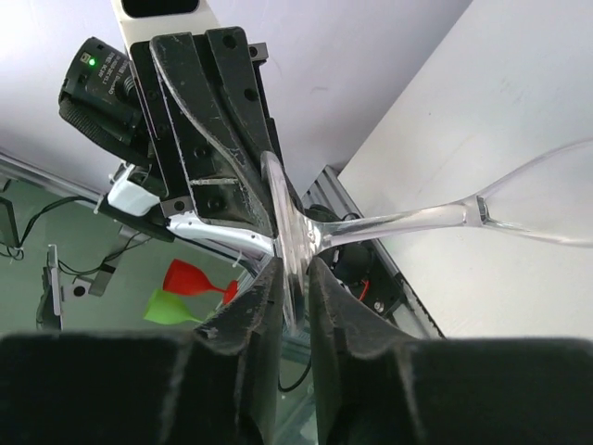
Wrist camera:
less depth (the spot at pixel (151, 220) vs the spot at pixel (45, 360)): spot at pixel (45, 360)
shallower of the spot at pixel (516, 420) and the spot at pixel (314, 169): spot at pixel (516, 420)
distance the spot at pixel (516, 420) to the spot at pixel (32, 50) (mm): 756
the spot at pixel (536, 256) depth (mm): 359
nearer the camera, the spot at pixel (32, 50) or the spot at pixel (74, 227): spot at pixel (32, 50)
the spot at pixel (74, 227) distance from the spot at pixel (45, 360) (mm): 834
